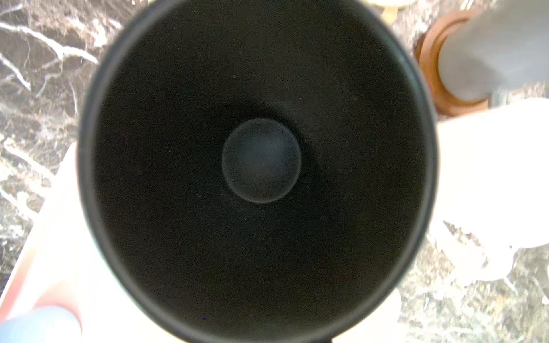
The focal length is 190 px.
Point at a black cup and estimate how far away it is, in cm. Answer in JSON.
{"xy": [264, 247], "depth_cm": 9.4}
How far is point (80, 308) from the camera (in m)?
0.204
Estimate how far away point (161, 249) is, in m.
0.062
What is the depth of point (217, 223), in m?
0.094
